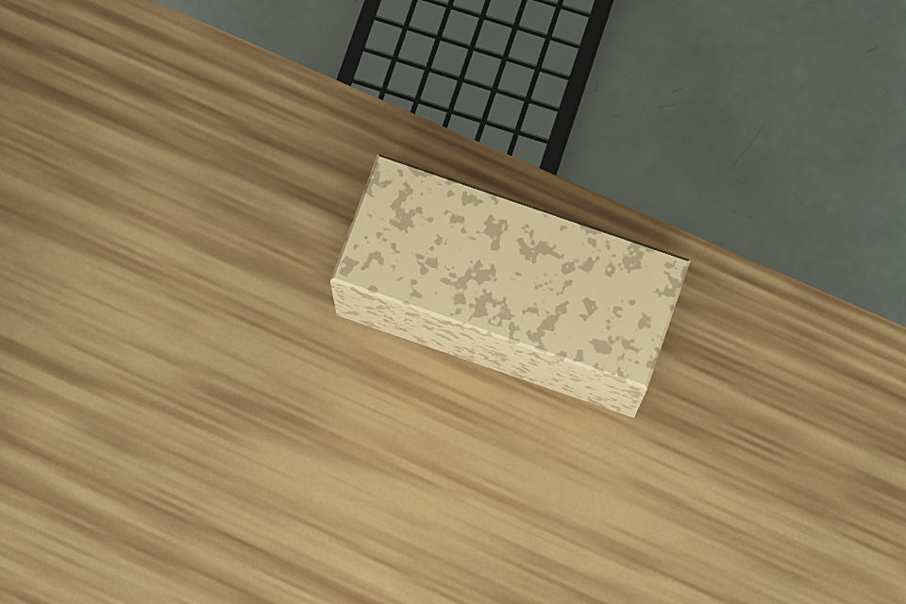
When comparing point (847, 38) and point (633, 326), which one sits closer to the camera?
point (633, 326)

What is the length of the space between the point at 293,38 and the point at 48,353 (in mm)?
677

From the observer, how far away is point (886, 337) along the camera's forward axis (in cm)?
62.3

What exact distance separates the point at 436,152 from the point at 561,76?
63.4 centimetres

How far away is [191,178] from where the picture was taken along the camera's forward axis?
631 mm

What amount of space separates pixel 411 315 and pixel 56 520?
11.0 cm

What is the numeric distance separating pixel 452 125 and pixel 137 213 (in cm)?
63.0

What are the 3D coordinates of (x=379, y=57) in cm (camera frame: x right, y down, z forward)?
(-4.0, -13.3, 125.8)

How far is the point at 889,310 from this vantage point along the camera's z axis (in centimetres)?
124.5

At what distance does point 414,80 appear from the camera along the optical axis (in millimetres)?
1255

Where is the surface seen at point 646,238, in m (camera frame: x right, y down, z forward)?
(0.053, -0.017, 0.628)

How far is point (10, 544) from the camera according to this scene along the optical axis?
23.95 inches

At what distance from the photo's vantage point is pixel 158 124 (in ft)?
2.083

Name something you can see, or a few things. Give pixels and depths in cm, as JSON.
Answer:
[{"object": "box", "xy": [507, 285], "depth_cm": 58.3}]

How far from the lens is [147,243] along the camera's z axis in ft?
2.058

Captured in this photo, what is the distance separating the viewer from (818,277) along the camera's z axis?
124.9 centimetres

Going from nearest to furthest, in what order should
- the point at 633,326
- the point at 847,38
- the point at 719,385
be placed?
1. the point at 633,326
2. the point at 719,385
3. the point at 847,38

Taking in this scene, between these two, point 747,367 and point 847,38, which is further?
point 847,38
